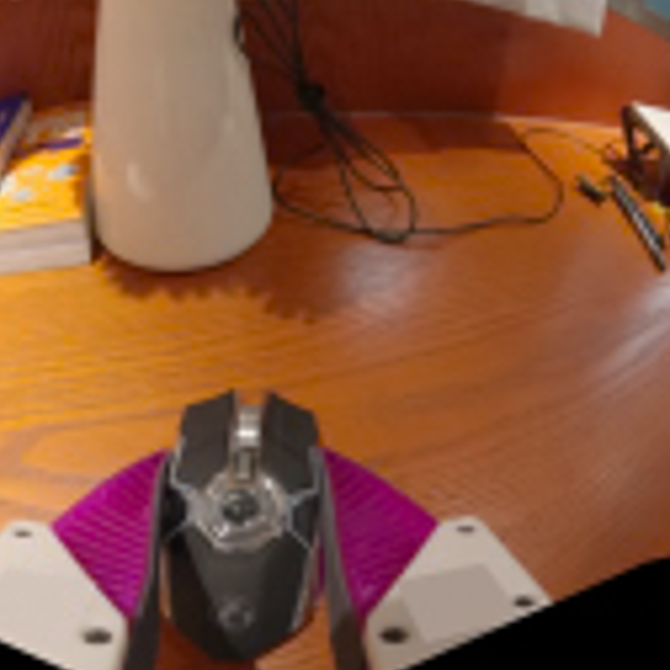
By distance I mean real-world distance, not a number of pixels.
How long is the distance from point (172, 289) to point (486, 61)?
1.577ft

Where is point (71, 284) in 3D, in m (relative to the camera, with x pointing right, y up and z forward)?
(-0.170, 0.030, 0.267)

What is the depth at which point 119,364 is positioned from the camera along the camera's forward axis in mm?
234

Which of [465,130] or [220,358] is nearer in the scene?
[220,358]

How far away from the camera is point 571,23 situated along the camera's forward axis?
346mm

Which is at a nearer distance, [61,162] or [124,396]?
[124,396]

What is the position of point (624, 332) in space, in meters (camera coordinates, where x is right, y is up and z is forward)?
(0.226, -0.007, 0.303)

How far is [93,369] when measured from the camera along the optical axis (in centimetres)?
22.9

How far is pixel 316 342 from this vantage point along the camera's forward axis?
0.265 metres

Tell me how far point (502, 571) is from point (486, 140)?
0.508 meters

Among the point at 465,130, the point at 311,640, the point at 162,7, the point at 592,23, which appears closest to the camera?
the point at 311,640

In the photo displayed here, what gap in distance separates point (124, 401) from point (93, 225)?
14.0cm

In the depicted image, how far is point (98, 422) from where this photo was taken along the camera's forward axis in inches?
8.24

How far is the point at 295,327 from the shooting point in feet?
0.886

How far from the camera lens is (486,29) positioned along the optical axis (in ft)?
1.494

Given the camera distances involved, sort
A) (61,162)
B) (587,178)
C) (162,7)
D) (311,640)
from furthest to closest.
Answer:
(587,178), (61,162), (162,7), (311,640)

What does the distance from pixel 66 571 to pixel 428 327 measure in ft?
0.794

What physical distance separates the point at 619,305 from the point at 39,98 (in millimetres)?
565

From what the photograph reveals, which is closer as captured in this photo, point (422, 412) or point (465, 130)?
point (422, 412)

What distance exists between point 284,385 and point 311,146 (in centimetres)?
27.6

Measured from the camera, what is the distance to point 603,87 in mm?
578

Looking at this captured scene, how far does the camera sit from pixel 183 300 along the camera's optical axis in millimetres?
272

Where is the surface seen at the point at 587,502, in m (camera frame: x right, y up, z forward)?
(0.143, -0.094, 0.213)
